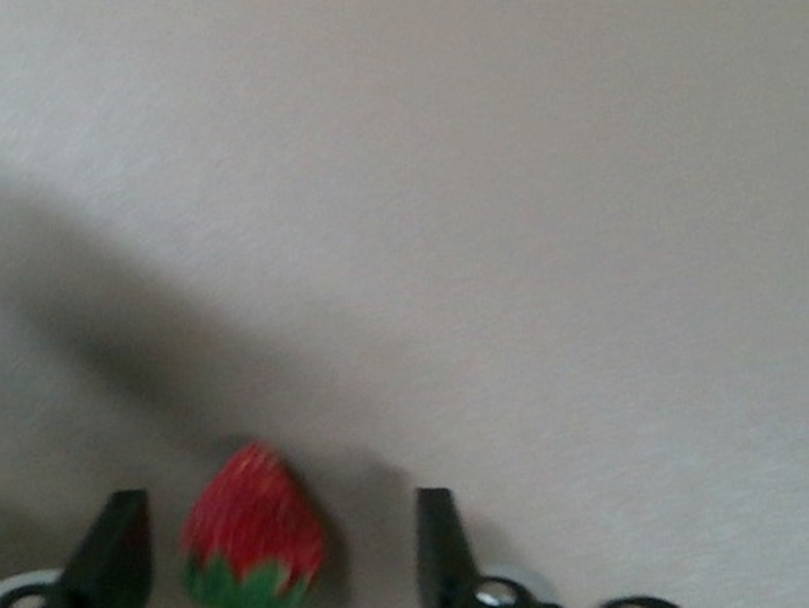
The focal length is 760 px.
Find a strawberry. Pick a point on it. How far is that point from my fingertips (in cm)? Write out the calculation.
Where the fingertips would meet: pixel (282, 524), depth ≈ 16.4 cm
Strawberry: pixel (251, 544), depth ≈ 16.3 cm
Forward = object depth - fingertip depth = 16.3 - 16.4 = -0.1 cm
Right of the fingertips ≈ -0.6 cm
Down from the fingertips ≈ 0.4 cm
Total distance = √(forward² + right² + down²) = √((-0.1)² + (-0.6)² + 0.4²) = 0.7 cm
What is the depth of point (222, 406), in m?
0.19
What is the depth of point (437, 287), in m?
0.19
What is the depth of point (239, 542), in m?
0.16
